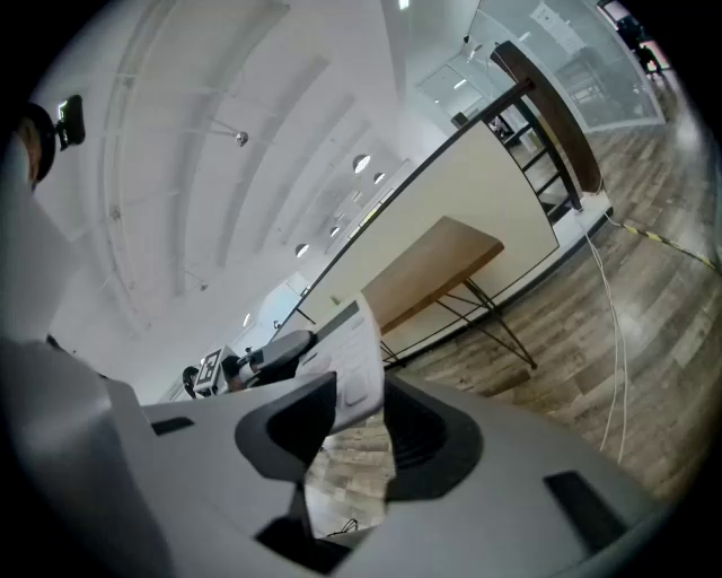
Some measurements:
Q1. Tell me the distance from the viewpoint to the surface at <517, 305>.
a. 11 ft
b. 6 ft
c. 3 ft
d. 2 ft
A1. c.

Q2. please estimate depth for the surface at <319, 206>
a. 18 ft
b. 8 ft
A2. a.

Q3. what depth is the surface at <231, 245> at
a. 13 ft
b. 6 ft
c. 26 ft
A3. a.

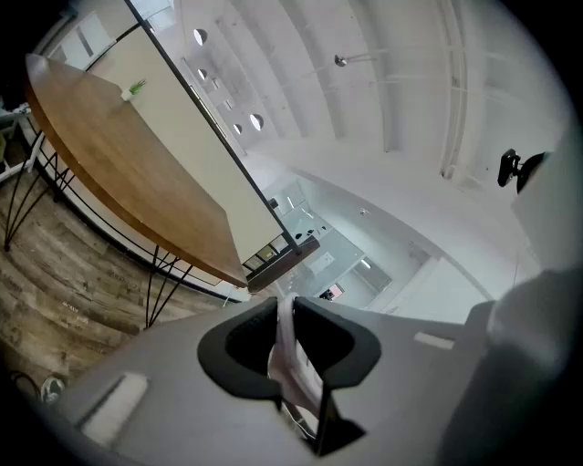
Q4. Tell me the distance from the viewpoint to the surface at <293, 251>.
a. 6 ft
b. 4 ft
c. 3 ft
d. 2 ft
A4. a.

Q5. please estimate depth for the surface at <266, 148>
a. 24 ft
b. 12 ft
c. 8 ft
d. 17 ft
A5. d.

Q6. what depth is the surface at <393, 161> at
a. 17 ft
b. 11 ft
c. 7 ft
d. 28 ft
A6. c.

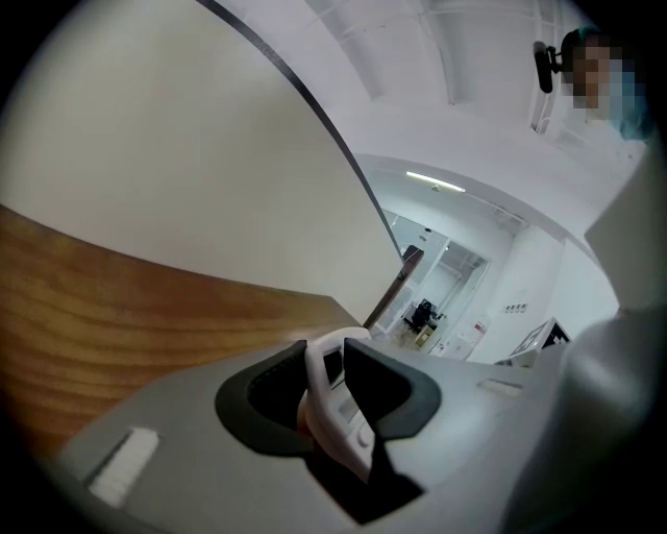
Q7. Tell me the distance from the viewpoint to the surface at <355, 131>.
a. 4 ft
b. 7 ft
c. 14 ft
d. 2 ft
A7. b.

Q8. please estimate depth for the surface at <470, 318>
a. 4 ft
b. 7 ft
c. 27 ft
d. 14 ft
A8. b.

Q9. what depth is the surface at <372, 317> at
a. 5 ft
b. 3 ft
A9. a.

